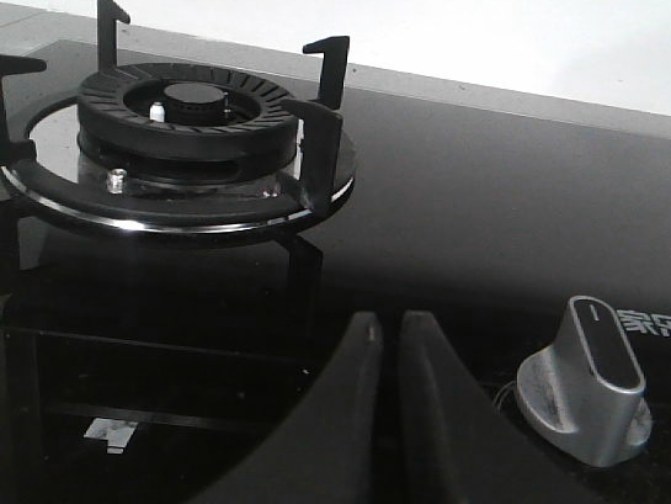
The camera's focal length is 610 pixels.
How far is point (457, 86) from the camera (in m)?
0.572
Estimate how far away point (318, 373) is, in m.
0.202
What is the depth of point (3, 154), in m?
0.274
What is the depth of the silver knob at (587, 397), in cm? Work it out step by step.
Real size ~ 3.7 cm
Opposite edges: (553, 444), (628, 344)
Size in the image = sqrt((628 - 553)**2 + (444 - 344)**2) = 125 px
Depth = focal length * real size / size in the image = 610 * 3.7 / 125 = 18.1 cm
